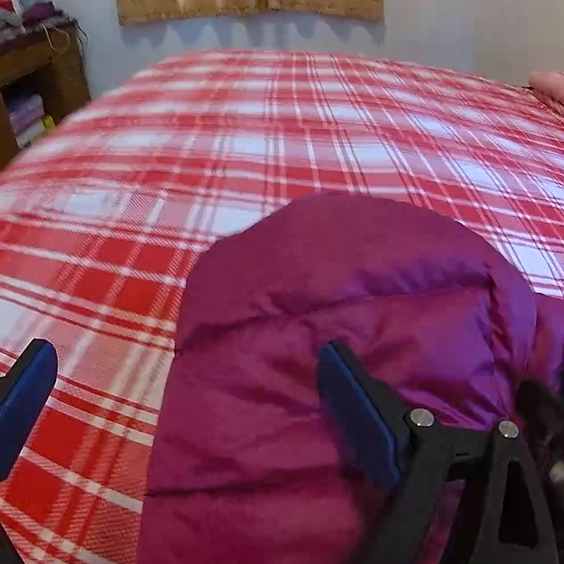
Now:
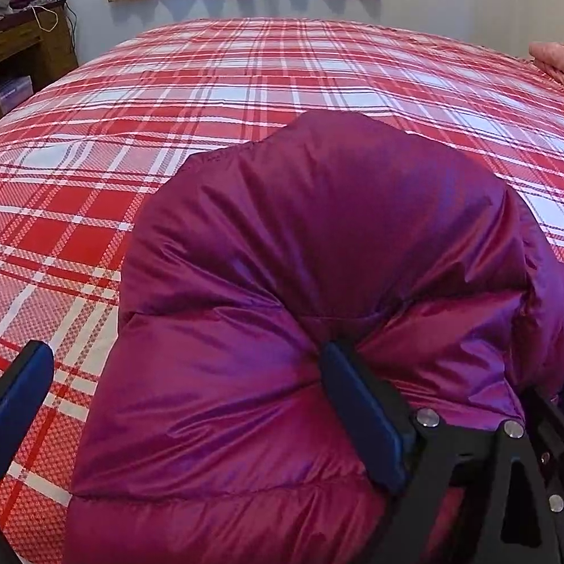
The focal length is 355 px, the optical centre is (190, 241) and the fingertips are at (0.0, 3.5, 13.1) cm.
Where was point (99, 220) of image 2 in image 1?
[145, 273]
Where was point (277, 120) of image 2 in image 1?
[295, 176]
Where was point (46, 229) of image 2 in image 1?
[97, 279]
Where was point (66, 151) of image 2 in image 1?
[104, 200]
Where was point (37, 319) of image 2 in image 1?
[100, 362]
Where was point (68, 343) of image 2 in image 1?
[130, 382]
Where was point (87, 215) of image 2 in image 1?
[134, 268]
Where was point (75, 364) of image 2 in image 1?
[138, 400]
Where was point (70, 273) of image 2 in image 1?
[128, 323]
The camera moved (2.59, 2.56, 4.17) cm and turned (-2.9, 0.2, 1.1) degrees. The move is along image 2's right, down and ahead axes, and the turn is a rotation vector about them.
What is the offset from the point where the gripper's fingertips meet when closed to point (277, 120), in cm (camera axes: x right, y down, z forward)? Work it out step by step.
Match in image 1: (295, 176)
Lens distortion: too large to triangulate
Depth ≈ 31.0 cm
Right of the camera ≈ 8.1 cm
Down from the camera ≈ -11.3 cm
From the fingertips = (right, down, depth) − fingertips = (8.1, -11.3, 31.0) − (0.0, 3.5, 13.1) = (8.1, -14.8, 17.9) cm
Is that point where the fingertips would close? no
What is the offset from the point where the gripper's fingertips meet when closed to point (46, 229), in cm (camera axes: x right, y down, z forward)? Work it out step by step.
Match in image 1: (97, 279)
Lens distortion: too large to triangulate
Depth ≈ 22.9 cm
Right of the camera ≈ -9.9 cm
Down from the camera ≈ -0.8 cm
From the fingertips = (right, down, depth) − fingertips = (-9.9, -0.8, 22.9) − (0.0, 3.5, 13.1) = (-9.9, -4.3, 9.8) cm
Is that point where the fingertips would close? no
